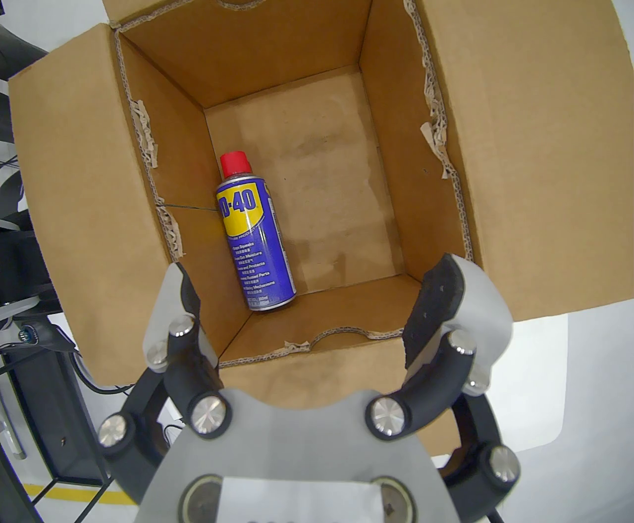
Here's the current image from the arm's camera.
* **the spray can @ (255, 241) len:** 19.3 cm
* **required jaw opening for the spray can @ (255, 241):** 6.2 cm
* **the spray can @ (255, 241) depth value:** 27.4 cm
